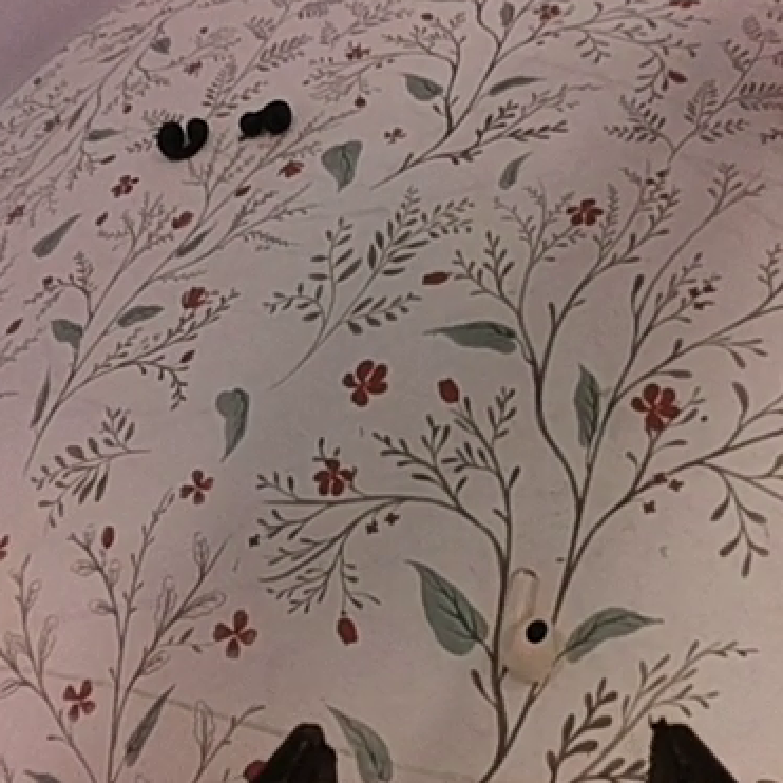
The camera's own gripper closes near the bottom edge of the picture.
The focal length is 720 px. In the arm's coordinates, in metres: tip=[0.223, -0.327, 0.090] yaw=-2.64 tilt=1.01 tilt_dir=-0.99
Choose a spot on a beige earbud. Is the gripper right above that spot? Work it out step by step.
Beige earbud: pixel (530, 644)
Spot straight below the gripper: (536, 777)
Error right in the image ≈ 0.000 m
Error up in the image ≈ 0.037 m
Image right, in the arm's axes = (cos(yaw), sin(yaw)) = (cos(-2.64), sin(-2.64)) = (-0.877, -0.481)
Image up, in the arm's axes = (-sin(yaw), cos(yaw)) = (0.481, -0.877)
Move = error right × image right + error up × image up = 0.000 × (-0.877, -0.481) + 0.037 × (0.481, -0.877) = (0.018, -0.032) m
Goal = tip + move = (0.223, -0.327) + (0.018, -0.032) = (0.241, -0.359) m
Length of the move = √(0.018² + (-0.032)²) = 0.037 m
Lined up (within 0.02 m)? 0.037 ≥ 0.02, so no
